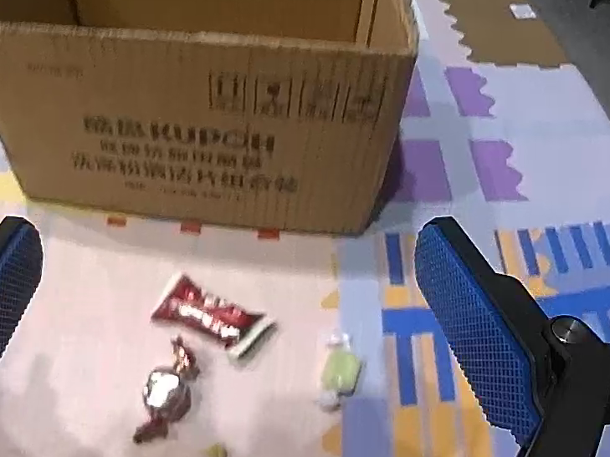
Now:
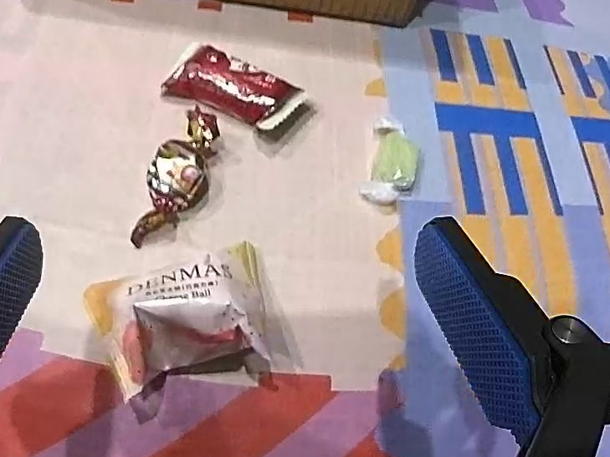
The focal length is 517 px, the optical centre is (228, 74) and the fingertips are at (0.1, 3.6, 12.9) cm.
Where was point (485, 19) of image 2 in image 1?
[439, 212]
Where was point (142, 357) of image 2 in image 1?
out of view
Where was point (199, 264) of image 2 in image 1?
out of view
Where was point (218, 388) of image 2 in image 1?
out of view
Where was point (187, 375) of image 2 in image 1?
out of view
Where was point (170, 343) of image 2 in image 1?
out of view
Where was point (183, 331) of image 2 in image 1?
out of view
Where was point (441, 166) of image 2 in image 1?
[381, 367]
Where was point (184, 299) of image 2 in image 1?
out of view
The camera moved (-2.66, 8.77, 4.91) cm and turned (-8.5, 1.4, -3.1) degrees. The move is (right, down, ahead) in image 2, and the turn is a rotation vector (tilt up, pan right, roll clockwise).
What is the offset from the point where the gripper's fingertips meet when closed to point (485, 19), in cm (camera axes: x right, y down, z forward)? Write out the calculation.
In image 1: (439, 212)
Lens distortion: too large to triangulate
Estimated depth ≈ 29.3 cm
Right of the camera ≈ 16.0 cm
Down from the camera ≈ -3.4 cm
From the fingertips = (right, down, depth) − fingertips = (16.0, -3.4, 29.3) − (0.1, 3.6, 12.9) = (15.9, -7.0, 16.4) cm
Would closing now pinch that exact spot? no
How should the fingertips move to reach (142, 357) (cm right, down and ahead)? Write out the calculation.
In image 1: out of view, so can't triangulate
Estimated depth ≈ 14.0 cm
Right of the camera ≈ -2.6 cm
Down from the camera ≈ 8.7 cm
From the fingertips = (right, down, depth) − fingertips = (-2.6, 8.7, 14.0) − (0.1, 3.6, 12.9) = (-2.7, 5.1, 1.1) cm
Would closing now pinch that exact spot? no
